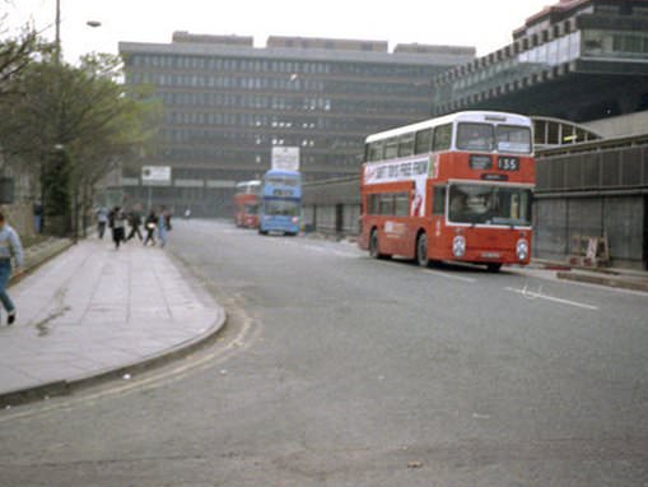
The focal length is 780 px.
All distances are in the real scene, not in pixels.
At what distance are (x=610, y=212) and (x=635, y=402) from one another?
19.6 m

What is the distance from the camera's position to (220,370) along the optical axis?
25.4ft

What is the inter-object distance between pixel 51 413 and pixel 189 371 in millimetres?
1820

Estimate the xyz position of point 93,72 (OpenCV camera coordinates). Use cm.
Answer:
(-1088, -810, 3678)

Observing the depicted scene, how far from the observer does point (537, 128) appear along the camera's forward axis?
37215 millimetres

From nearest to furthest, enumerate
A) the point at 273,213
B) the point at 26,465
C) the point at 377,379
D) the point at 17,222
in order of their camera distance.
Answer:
the point at 26,465
the point at 377,379
the point at 17,222
the point at 273,213

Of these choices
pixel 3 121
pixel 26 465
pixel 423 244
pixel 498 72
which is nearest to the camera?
pixel 26 465

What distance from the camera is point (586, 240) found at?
85.1 feet

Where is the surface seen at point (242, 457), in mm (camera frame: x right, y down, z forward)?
(-502, 1315, 4888)

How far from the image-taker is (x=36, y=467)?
4.70m

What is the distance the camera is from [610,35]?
187 feet

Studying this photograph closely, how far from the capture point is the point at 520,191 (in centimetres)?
2031

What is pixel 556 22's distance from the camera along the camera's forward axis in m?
65.5

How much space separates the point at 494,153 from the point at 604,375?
13417 mm

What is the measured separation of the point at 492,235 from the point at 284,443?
15810mm

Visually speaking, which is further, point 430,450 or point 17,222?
point 17,222

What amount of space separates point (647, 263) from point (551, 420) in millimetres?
18877

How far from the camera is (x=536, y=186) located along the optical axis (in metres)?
28.7

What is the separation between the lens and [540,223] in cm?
2880

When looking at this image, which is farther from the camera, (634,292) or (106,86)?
(106,86)

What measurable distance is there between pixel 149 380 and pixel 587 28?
56.2m

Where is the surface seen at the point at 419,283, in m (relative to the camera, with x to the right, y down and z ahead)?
(2.07, 0.86, 16.99)

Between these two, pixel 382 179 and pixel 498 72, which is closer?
pixel 382 179
